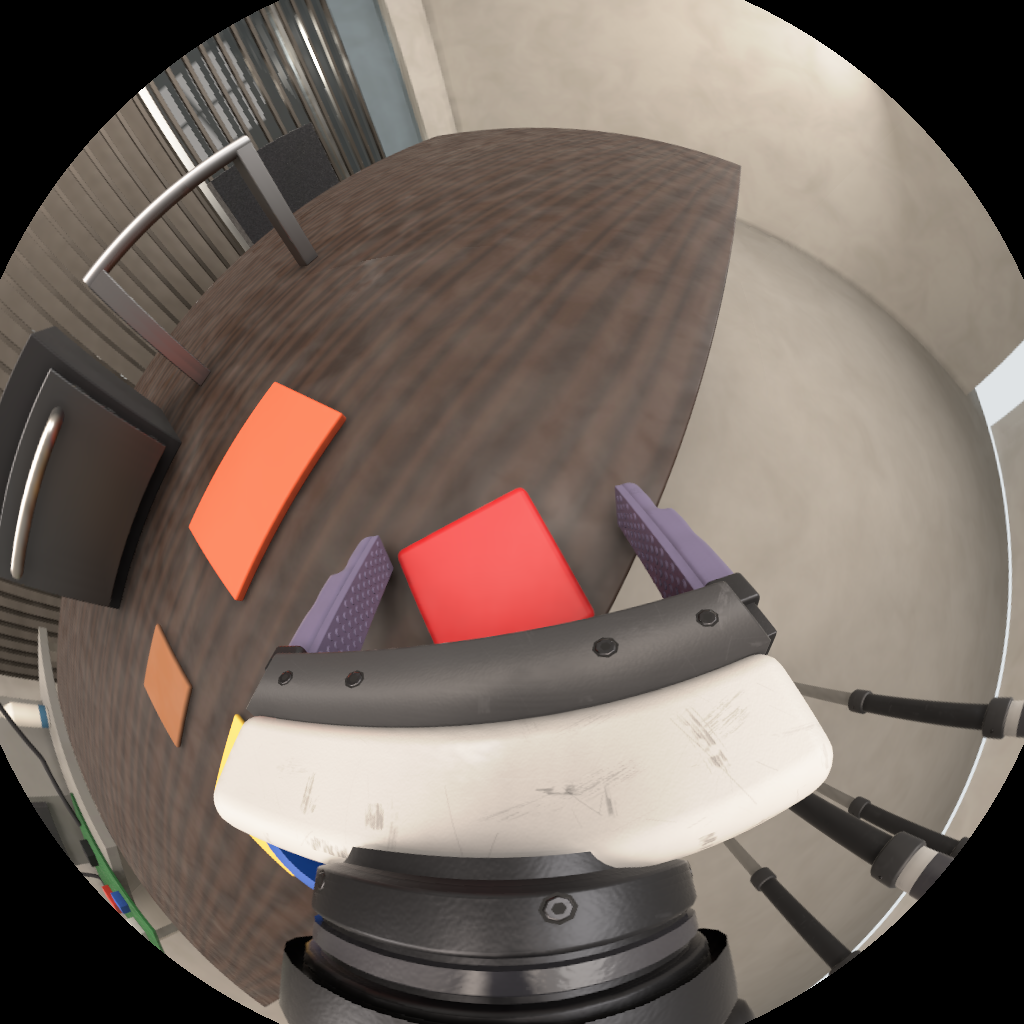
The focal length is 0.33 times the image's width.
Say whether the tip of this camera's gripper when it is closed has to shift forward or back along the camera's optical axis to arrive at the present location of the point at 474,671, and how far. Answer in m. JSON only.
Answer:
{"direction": "back", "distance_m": 0.095}

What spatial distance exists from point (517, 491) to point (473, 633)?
6.7cm

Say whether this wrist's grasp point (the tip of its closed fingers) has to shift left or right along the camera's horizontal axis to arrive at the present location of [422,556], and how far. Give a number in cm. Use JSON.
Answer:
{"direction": "left", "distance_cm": 3.5}

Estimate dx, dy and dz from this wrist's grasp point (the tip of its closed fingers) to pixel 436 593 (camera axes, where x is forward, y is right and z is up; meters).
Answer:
(-0.006, -0.027, -0.028)

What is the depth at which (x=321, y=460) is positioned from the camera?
0.188m

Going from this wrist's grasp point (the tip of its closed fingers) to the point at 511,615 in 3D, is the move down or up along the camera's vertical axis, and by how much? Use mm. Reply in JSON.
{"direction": "down", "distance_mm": 36}

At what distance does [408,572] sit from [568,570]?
0.239 ft

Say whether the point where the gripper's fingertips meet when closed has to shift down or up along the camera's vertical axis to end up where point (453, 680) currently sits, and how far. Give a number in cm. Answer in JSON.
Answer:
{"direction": "down", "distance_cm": 2.3}

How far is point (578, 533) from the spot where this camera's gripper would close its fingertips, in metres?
0.038

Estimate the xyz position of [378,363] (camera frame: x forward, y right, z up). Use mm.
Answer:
(207, -92, 103)

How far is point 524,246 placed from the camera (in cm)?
23.5

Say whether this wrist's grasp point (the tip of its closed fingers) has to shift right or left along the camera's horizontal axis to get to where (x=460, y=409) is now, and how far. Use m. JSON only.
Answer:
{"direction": "left", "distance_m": 0.022}

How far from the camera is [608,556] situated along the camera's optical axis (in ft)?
0.491

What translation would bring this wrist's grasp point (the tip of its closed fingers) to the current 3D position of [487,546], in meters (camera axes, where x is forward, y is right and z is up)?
(-0.002, -0.004, -0.007)

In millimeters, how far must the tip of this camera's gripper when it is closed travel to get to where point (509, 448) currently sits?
46

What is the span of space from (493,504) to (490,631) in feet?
0.188

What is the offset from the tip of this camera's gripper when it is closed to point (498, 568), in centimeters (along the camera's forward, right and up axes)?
(-0.6, 0.1, -1.7)

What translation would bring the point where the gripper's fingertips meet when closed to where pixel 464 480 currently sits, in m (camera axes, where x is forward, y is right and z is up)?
(0.018, -0.017, 0.024)

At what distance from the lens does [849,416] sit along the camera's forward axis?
3.035ft

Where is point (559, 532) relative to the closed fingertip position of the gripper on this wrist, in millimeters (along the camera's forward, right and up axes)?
(4, 29, -1)
